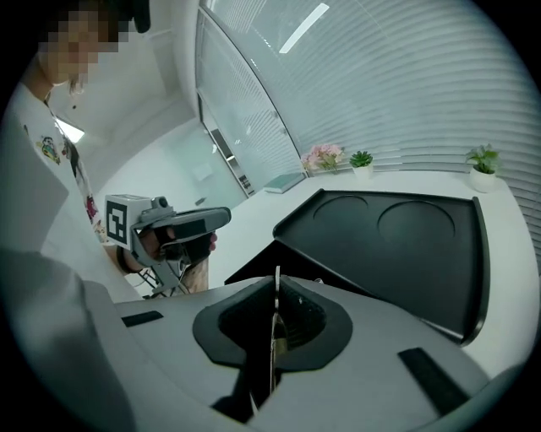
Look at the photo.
| which nearer the surface at (376,246) vs the surface at (173,177) | The surface at (376,246) |
| d(the surface at (287,239), the surface at (372,170)) | 36 cm |
| farther one between the surface at (204,204) and the surface at (319,237) | The surface at (204,204) |
| distance from camera to the surface at (372,170) | 32 cm |
| estimated depth of the surface at (208,117) | 197 cm |
| measured depth of the surface at (287,239) | 19 cm |
